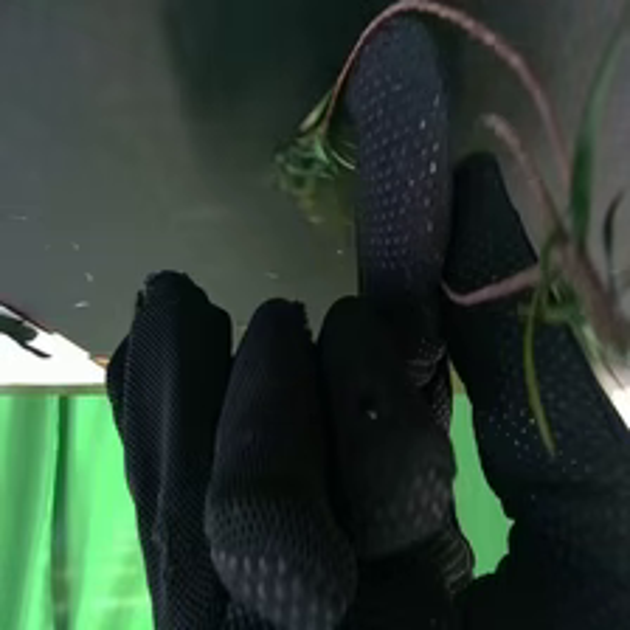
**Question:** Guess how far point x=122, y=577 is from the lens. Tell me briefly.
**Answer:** Its depth is about 1.060 m.

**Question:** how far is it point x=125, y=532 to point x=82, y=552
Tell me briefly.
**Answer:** It comes to 0.131 m.

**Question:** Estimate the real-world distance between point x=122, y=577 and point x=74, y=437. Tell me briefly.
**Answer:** That's roughly 0.331 m.

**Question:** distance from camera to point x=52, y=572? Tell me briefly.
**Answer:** 1.034 m, roughly.

